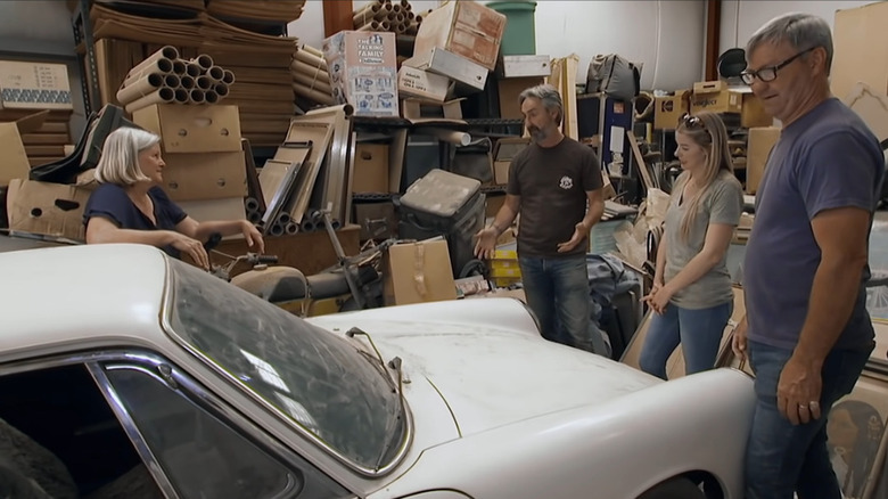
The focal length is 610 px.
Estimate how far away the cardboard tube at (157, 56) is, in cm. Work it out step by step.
Endpoints: (127, 75), (179, 53)
Real size ≈ 33.7 cm
Apparent size = √((179 - 127)² + (75 - 53)²) = 56 px
Distance from the camera = focal length × real size / apparent size = 610 × 33.7 / 56 = 367.1 cm
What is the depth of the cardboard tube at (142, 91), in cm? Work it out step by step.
Endpoints: (117, 100), (162, 75)
Real size ≈ 31.6 cm
Apparent size = √((162 - 117)² + (100 - 75)²) = 51 px
Distance from the camera = focal length × real size / apparent size = 610 × 31.6 / 51 = 378.0 cm
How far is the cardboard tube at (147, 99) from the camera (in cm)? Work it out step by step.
Endpoints: (125, 106), (175, 92)
Real size ≈ 30.7 cm
Apparent size = √((175 - 125)² + (106 - 92)²) = 52 px
Distance from the camera = focal length × real size / apparent size = 610 × 30.7 / 52 = 360.1 cm
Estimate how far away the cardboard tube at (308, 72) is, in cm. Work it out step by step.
Endpoints: (292, 64), (329, 78)
Real size ≈ 34.8 cm
Apparent size = √((329 - 292)² + (78 - 64)²) = 40 px
Distance from the camera = focal length × real size / apparent size = 610 × 34.8 / 40 = 530.7 cm
